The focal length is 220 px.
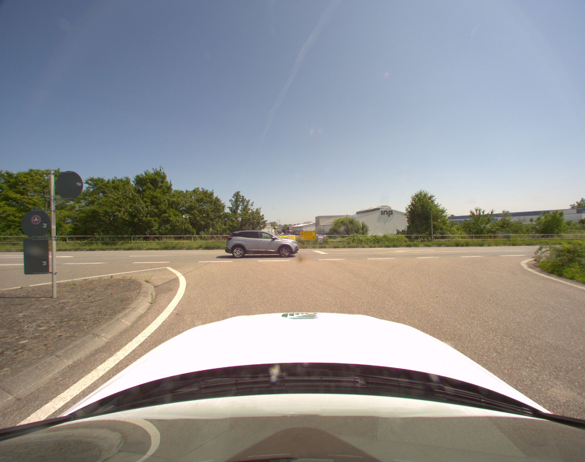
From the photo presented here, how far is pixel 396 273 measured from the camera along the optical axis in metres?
7.68

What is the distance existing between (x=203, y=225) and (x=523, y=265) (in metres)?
26.8

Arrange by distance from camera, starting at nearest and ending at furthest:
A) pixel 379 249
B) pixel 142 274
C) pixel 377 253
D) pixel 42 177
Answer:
pixel 142 274 < pixel 377 253 < pixel 379 249 < pixel 42 177

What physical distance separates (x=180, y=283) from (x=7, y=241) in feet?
96.9

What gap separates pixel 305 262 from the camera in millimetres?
10476

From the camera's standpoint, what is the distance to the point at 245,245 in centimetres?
1265

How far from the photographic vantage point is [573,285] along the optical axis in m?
5.78

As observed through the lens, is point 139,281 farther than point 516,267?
No

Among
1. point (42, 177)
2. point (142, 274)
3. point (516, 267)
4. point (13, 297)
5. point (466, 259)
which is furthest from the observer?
point (42, 177)

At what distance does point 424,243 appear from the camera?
24.6m

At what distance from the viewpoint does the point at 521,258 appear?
1207cm

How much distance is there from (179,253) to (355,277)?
1349 cm

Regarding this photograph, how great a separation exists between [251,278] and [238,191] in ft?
71.3

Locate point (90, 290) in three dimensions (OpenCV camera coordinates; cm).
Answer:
(-473, 139, 503)

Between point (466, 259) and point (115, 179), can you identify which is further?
point (115, 179)

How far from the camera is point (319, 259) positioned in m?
11.6

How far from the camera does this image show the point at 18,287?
596 centimetres

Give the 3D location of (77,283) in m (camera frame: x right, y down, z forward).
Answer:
(-5.69, 1.38, 5.68)

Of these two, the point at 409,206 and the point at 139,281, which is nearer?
the point at 139,281

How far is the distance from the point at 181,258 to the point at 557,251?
1647cm

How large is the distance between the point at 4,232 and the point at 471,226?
5529 centimetres

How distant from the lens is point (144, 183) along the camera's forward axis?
25.7 m

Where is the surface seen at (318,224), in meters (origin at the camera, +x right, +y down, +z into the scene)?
(7.99, -1.94, 79.03)
